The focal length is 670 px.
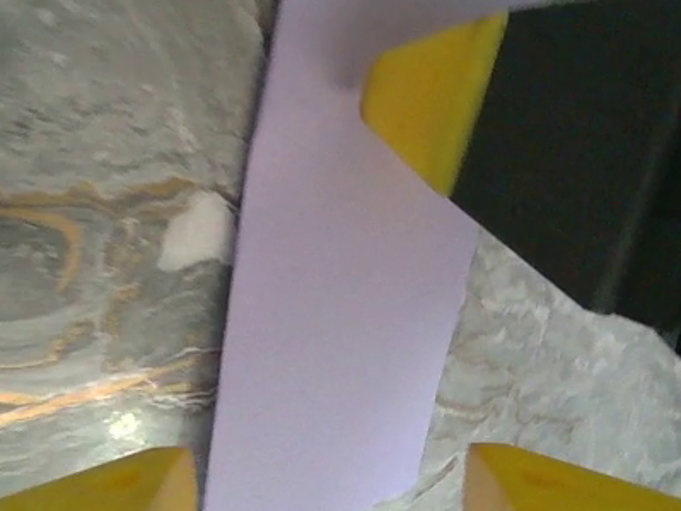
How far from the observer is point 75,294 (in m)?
0.128

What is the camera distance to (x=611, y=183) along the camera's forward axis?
11.7 cm

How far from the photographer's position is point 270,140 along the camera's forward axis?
148mm

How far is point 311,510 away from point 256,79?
128 mm

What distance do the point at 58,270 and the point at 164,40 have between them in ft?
0.156

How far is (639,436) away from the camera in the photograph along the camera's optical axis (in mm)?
397

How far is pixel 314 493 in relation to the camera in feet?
0.653

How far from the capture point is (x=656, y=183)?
0.385 ft

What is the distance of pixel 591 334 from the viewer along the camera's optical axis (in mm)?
305

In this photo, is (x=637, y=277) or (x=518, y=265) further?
(x=518, y=265)

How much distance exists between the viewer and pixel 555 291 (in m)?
0.268

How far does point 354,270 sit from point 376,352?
31mm

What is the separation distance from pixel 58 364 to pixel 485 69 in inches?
3.90

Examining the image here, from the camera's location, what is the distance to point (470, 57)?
12.4cm

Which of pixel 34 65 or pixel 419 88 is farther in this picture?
pixel 419 88

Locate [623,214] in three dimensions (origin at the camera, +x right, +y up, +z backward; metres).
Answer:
(0.049, 0.007, -0.117)

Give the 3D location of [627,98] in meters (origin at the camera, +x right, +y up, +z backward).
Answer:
(0.049, 0.027, -0.115)

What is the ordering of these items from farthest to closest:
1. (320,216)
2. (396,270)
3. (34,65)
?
1. (396,270)
2. (320,216)
3. (34,65)

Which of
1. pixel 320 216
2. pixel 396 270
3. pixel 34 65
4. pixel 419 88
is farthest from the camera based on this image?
pixel 396 270

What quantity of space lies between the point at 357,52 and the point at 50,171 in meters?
0.076

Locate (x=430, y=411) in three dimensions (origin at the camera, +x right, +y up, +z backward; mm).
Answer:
(30, -52, -230)

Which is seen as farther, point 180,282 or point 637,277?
point 180,282

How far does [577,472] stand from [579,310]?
0.723 feet
